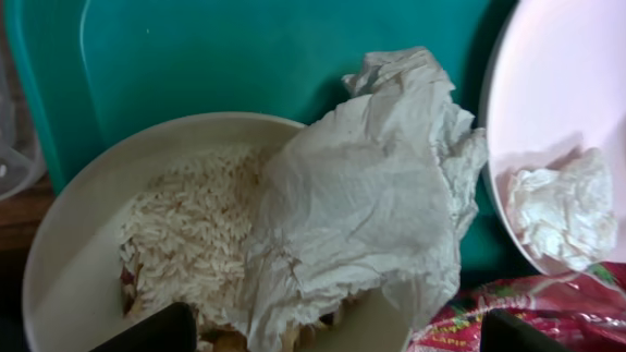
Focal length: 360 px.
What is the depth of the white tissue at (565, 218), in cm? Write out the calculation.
Actual size ≈ 4.9 cm
Edges: (551, 170), (581, 269)
Apparent size = √((581 − 551)² + (269 − 170)²) = 103 px
Distance from the camera = focal length × actual size / apparent size = 360 × 4.9 / 103 = 17.1 cm
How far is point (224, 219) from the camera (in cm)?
13.2
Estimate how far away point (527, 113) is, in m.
0.163
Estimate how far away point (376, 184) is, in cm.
9.6
